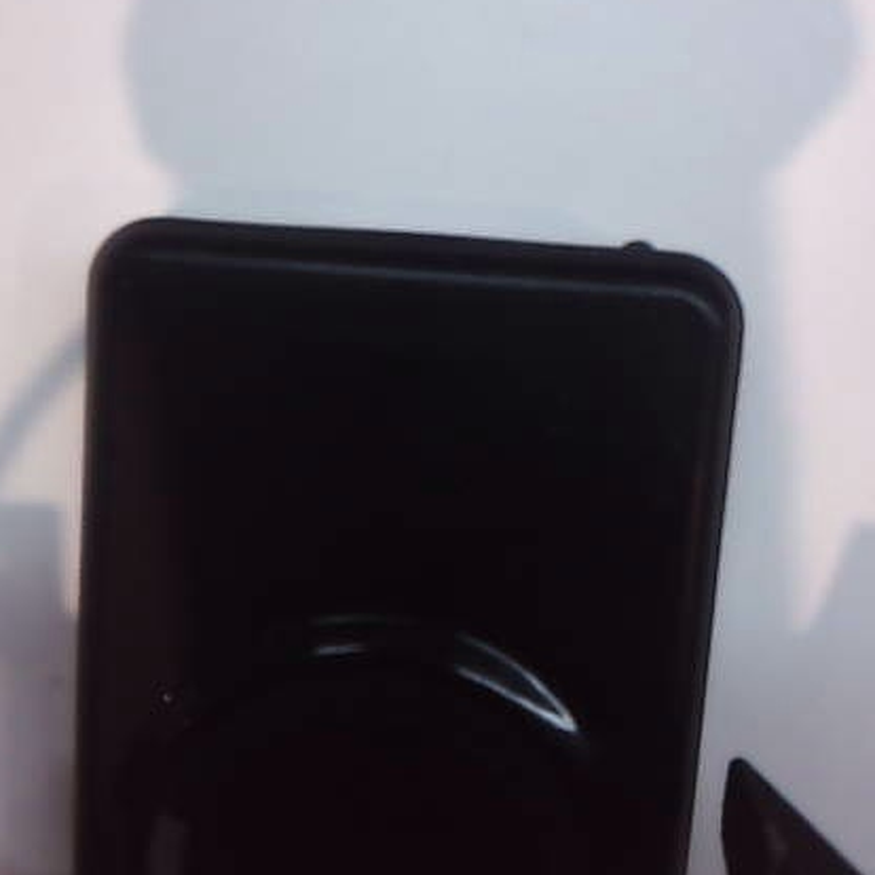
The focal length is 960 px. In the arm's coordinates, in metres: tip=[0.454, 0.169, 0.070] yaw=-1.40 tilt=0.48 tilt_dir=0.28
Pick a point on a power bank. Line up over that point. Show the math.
Power bank: pixel (411, 580)
Spot straight below the gripper: (342, 780)
Gap right in the picture ≈ 0.006 m
Gap up in the picture ≈ 0.019 m
Picture right, in the arm's axes = (cos(yaw), sin(yaw)) = (cos(-1.40), sin(-1.40)) = (0.170, -0.985)
Picture up, in the arm's axes = (-sin(yaw), cos(yaw)) = (0.985, 0.170)
Move = gap right * picture right + gap up * picture up = 0.006 * (0.170, -0.985) + 0.019 * (0.985, 0.170) = (0.020, -0.003) m
New position = tip + move = (0.454, 0.169) + (0.020, -0.003) = (0.474, 0.166) m
Distance to move = sqrt(0.020^2 + (-0.003)^2) = 0.02022 m
Lined up to begin with (within 0.02 m)? 0.02022 >= 0.02, so no
